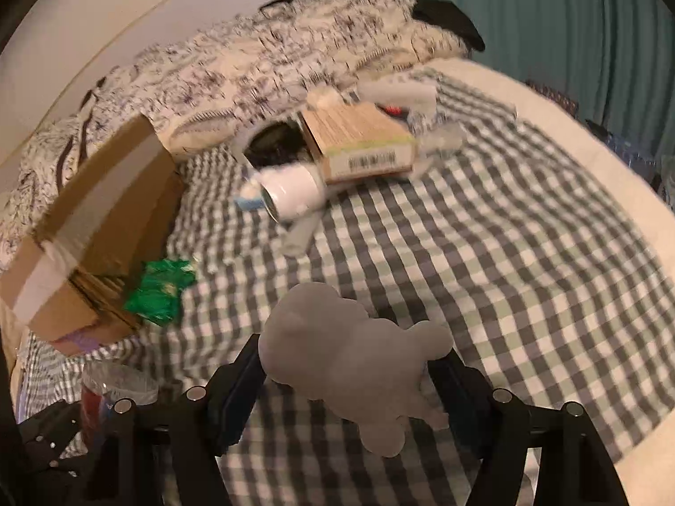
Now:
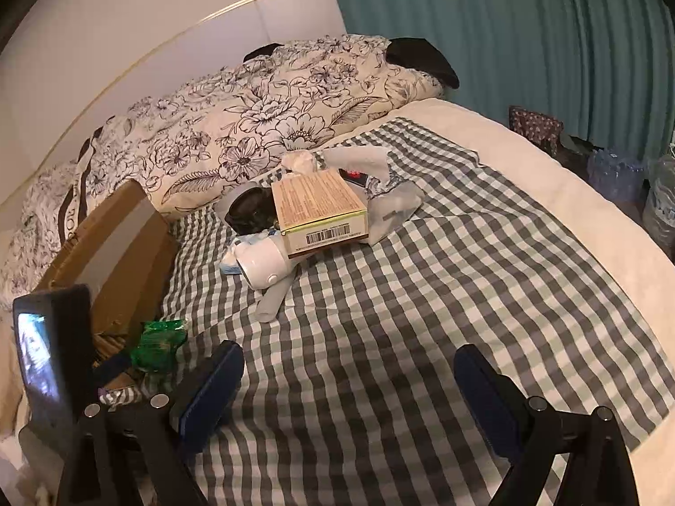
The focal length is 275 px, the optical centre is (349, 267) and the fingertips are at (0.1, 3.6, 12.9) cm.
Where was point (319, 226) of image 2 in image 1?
[364, 151]
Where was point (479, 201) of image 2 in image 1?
[521, 152]
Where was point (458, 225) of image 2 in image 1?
[504, 169]
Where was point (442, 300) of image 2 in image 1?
[496, 240]
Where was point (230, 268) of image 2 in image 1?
[248, 202]
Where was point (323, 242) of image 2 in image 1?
[367, 170]
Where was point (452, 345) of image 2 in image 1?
[511, 286]
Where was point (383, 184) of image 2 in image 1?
[429, 119]
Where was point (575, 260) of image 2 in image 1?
[615, 220]
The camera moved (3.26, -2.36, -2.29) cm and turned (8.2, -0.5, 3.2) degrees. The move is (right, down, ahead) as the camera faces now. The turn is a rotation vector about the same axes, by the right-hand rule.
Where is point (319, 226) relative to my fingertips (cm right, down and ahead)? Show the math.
Same point in image 1: (364, 151)
Lens distortion: small
Without the rotation = (364, 151) rotated by (-8.2, 0.5, -3.2) degrees = (361, 194)
Parallax in x = 361 − 319 = 42 px
Pixels from centre = 361 − 349 = 12 px
Depth = (focal length × move right − pixels from centre × move ahead) / parallax = (275 × 3.26 − 12 × (-2.29)) / 42 = (896.5 − (-27.48)) / 42 = 923.98 / 42 = 22.0 cm
Right of the camera = (x − centre x) × depth / focal length = (319 − 349) × 22.0 / 275 = -2.4 cm
Down from the camera = (y − centre y) × depth / focal length = (226 − 267) × 22.0 / 275 = -3.3 cm
From the fingertips = (right, down, depth) − fingertips = (-2.4, -3.3, 22.0) − (0.1, 3.6, 12.9) = (-2.5, -6.9, 9.1) cm
Would closing now pinch that exact spot? no
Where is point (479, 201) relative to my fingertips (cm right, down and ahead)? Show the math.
Same point in image 1: (521, 152)
Lens distortion: too large to triangulate
Depth ≈ 24.3 cm
Right of the camera ≈ 12.7 cm
Down from the camera ≈ -6.4 cm
From the fingertips = (right, down, depth) − fingertips = (12.7, -6.4, 24.3) − (0.1, 3.6, 12.9) = (12.6, -10.0, 11.4) cm
Would closing now pinch that exact spot? no
